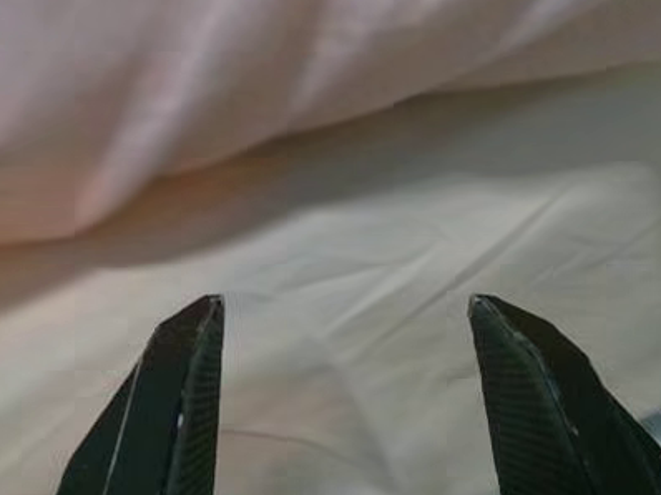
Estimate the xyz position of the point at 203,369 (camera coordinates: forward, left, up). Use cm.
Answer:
(9.3, 1.8, -1.7)

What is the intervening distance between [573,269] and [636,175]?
3.9 cm

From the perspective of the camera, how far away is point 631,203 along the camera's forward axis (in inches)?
9.69

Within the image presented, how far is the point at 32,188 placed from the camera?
15.8 centimetres

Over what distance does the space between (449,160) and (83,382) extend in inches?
5.41

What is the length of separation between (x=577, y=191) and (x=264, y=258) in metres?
0.11

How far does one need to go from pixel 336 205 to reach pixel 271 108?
0.06 m

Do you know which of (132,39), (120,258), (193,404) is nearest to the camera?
(193,404)

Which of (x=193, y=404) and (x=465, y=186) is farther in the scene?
(x=465, y=186)

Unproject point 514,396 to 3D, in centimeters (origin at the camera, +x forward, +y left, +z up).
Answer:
(9.6, -2.5, -2.1)

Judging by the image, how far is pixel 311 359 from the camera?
224 millimetres

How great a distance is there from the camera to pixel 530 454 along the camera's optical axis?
0.295ft

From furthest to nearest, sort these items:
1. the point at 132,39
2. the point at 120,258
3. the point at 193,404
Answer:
1. the point at 120,258
2. the point at 132,39
3. the point at 193,404

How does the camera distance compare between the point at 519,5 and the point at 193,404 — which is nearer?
the point at 193,404

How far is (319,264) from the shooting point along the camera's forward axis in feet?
0.72

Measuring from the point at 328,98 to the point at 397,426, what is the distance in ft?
0.48

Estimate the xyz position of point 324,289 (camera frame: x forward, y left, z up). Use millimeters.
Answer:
(221, 2, -14)

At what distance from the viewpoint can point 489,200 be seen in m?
0.23

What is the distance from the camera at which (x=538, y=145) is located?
0.23 m

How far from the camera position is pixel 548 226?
0.776 ft

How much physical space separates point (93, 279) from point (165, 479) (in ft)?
0.49

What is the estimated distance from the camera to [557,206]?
0.23m

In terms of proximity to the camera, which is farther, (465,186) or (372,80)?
(465,186)
